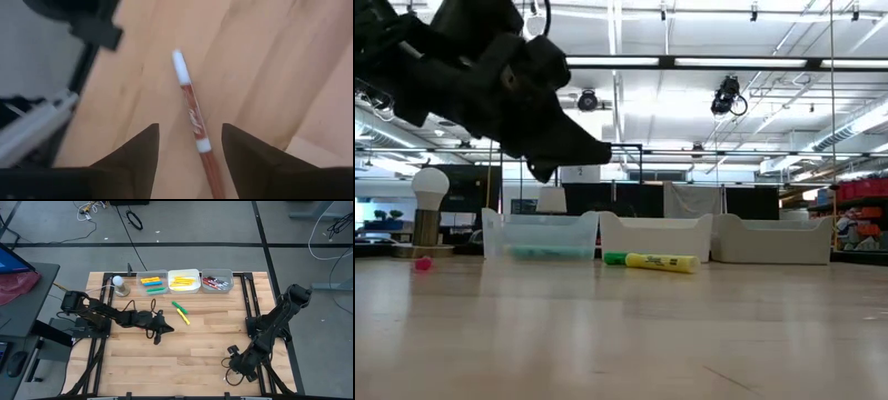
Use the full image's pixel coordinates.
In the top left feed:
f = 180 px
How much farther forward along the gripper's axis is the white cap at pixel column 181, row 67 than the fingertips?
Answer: Approximately 6.5 cm.
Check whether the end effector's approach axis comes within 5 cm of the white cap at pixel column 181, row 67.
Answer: Yes.
